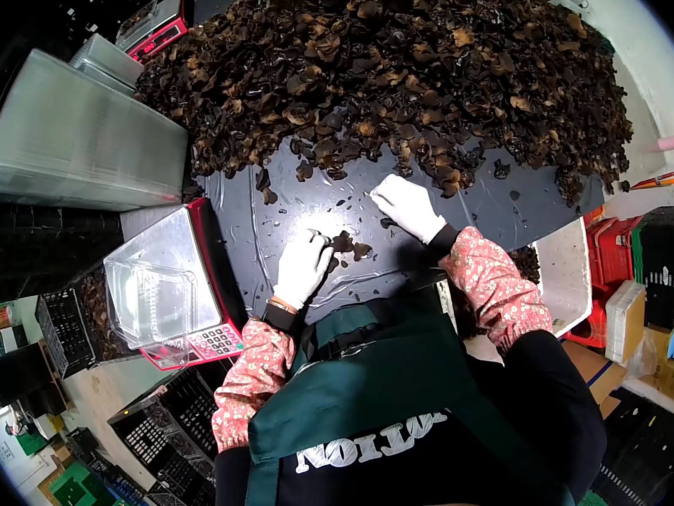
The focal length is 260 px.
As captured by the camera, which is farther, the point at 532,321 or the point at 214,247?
the point at 214,247

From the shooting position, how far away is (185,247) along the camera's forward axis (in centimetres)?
40.2

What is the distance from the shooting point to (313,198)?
1.624 feet

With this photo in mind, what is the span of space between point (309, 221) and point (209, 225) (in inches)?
8.11

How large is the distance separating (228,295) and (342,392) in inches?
13.80

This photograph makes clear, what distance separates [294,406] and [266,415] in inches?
1.72

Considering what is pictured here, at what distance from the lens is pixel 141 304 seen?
1.340 ft

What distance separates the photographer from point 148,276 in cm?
40.6

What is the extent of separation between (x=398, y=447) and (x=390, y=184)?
39.9 cm

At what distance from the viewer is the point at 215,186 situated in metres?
0.507

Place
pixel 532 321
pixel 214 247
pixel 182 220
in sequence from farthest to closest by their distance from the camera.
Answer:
pixel 214 247
pixel 182 220
pixel 532 321

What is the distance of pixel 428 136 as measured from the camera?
46.8 cm

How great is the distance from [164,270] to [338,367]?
371 mm

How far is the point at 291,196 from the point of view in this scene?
49.7 cm

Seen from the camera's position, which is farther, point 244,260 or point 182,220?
point 244,260

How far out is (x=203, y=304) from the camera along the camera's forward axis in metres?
0.405

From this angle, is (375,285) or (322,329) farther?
(375,285)

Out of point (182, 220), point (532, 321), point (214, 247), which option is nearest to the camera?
point (532, 321)

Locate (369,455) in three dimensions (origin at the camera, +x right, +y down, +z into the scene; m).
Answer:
(0.026, 0.166, 0.163)

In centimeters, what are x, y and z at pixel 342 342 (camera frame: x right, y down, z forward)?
(0.8, 13.1, 36.3)

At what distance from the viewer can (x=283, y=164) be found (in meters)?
0.493

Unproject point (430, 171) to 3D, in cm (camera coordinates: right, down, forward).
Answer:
(18.2, -16.2, 46.6)

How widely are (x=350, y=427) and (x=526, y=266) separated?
1.072 metres
